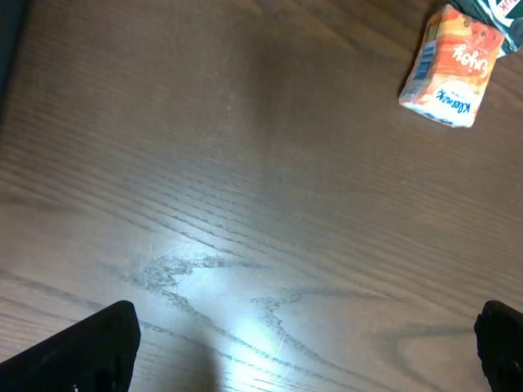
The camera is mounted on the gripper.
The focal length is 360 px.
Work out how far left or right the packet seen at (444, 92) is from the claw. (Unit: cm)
right by 10.0 centimetres
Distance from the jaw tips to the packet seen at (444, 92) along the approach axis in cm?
18.8 centimetres
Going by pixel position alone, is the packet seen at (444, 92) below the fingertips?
no
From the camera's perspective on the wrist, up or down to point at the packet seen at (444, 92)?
up
